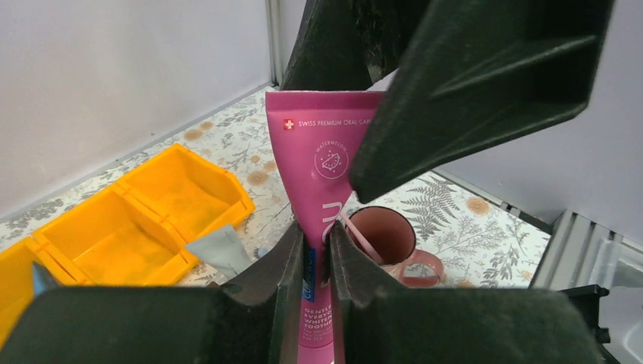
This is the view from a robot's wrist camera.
1. Can you tell how far the spot at [578, 57] is from the camera, in millimeters? Answer in a sentence.
I'd say 95 millimeters.
2. How far does the magenta-pink toothpaste tube located at [327, 171] lie from the point of view of this shot, in millimeters? Tell me briefly.
About 119 millimeters from the camera.
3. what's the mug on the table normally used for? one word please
drinking
4. distance camera the spot at [449, 115]
(in millimeters) Tell me briefly.
Close to 97 millimeters.
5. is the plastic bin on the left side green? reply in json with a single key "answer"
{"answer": "no"}
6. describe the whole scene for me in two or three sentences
a black gripper is holding a pink tube of oral care product up close to the camera, and another large black gripper-like part reaches in from the top right. behind it is a table covered with a leafy, floral-patterned surface, with a yellow-orange divided bin on the left and a reddish-brown mug to the right of the tube. plain pale walls or panels surround the table.
7. Is the spot at [108, 63] out past 400 millimeters from the camera? Return a boolean.
True
